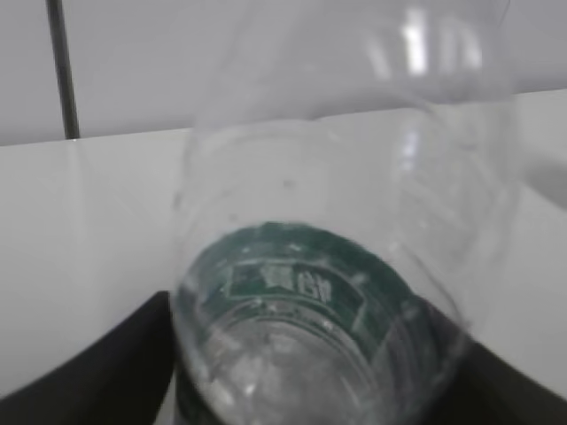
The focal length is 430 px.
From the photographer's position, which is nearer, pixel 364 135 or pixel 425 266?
pixel 425 266

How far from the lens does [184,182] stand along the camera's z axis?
0.870ft

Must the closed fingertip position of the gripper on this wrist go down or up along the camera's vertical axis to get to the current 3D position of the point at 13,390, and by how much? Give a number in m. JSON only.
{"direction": "down", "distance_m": 0.034}

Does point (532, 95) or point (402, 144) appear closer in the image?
point (402, 144)

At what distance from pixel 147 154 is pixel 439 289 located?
0.193 m

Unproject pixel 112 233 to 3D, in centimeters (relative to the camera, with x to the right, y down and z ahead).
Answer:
(-8.5, 1.8, 21.8)

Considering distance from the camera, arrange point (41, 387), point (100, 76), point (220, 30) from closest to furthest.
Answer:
point (41, 387), point (100, 76), point (220, 30)

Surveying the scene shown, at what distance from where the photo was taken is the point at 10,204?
22.5 centimetres

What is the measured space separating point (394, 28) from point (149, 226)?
0.908 ft

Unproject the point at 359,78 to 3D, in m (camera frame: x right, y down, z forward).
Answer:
(0.068, -0.107, 0.391)

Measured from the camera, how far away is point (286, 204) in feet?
0.886

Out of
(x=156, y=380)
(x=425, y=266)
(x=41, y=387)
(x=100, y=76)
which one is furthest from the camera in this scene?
(x=100, y=76)

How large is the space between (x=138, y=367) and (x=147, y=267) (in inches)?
4.60

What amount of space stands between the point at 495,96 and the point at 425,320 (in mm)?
438

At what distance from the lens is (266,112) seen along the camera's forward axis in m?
0.352

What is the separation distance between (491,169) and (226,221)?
0.721 ft

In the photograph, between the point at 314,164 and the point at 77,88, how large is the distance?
16.1 cm

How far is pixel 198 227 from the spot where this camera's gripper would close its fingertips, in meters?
0.125

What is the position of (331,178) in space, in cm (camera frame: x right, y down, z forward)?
(3.4, -1.4, 30.2)

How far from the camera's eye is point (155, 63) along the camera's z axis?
0.953ft

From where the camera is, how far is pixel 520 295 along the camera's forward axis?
22.6cm

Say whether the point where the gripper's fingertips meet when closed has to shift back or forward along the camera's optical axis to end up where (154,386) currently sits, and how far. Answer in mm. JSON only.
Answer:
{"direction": "back", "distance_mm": 19}

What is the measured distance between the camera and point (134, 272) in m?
0.200

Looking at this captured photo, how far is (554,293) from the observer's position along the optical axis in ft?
0.757

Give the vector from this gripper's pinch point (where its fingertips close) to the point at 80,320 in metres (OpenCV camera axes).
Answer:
(-0.084, 0.017, 0.055)

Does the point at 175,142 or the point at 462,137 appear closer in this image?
the point at 175,142

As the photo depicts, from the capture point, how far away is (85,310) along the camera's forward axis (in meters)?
0.180
